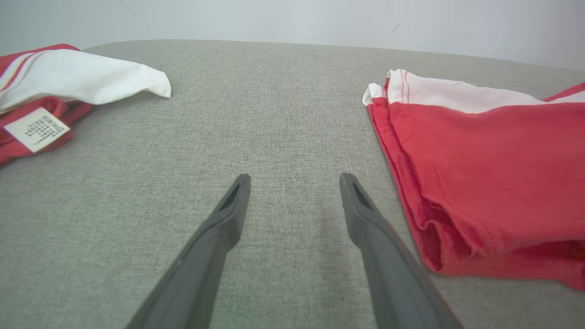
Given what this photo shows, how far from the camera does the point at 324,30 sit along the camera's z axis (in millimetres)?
506

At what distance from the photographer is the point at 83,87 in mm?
168

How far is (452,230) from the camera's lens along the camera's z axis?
4.47 inches

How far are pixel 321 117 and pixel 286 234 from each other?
109 mm

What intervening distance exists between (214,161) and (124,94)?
109 mm

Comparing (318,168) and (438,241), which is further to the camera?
(318,168)

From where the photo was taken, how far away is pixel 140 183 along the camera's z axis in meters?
0.143

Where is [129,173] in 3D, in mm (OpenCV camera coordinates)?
(-111, -1, 148)

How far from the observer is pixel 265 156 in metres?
0.161

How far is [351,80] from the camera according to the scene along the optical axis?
0.242 metres

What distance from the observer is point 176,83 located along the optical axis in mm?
222

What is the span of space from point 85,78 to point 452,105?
307 mm

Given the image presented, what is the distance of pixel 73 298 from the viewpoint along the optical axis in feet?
0.341

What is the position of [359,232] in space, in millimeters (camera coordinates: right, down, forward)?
(26, 22, 83)

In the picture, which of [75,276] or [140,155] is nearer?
[75,276]

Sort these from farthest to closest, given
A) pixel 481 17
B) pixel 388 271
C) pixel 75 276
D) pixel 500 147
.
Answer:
pixel 481 17, pixel 500 147, pixel 75 276, pixel 388 271

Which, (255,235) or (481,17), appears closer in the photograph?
(255,235)

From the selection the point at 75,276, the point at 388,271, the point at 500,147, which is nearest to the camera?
the point at 388,271

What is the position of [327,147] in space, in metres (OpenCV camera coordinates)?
(0.028, -0.021, 0.169)

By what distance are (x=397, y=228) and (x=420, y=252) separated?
17 mm

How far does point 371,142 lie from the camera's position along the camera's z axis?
0.174 m

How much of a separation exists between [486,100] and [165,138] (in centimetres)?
27.0

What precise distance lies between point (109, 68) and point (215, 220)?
0.664ft
